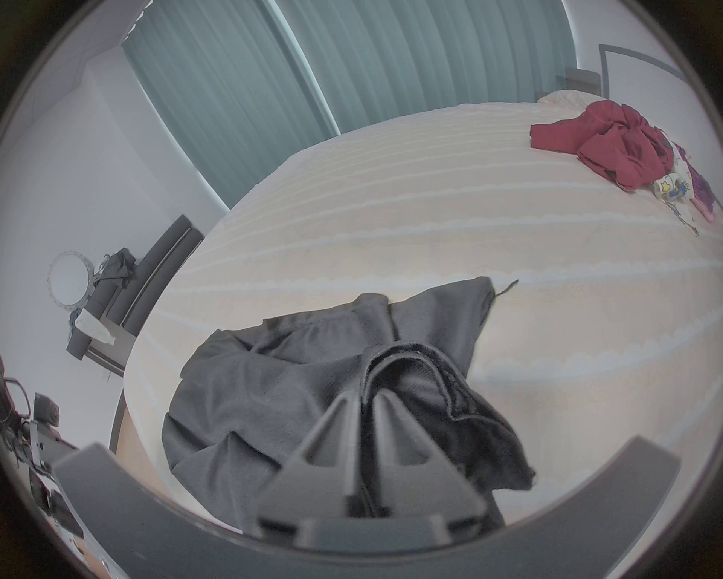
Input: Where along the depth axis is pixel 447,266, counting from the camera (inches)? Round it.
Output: 7 in
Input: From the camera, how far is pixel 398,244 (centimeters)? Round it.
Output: 21 cm
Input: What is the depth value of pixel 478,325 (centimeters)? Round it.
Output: 12 cm
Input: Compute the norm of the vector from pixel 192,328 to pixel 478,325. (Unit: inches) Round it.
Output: 16 in
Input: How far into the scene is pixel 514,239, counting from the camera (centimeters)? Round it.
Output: 15 cm
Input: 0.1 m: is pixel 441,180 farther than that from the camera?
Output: Yes
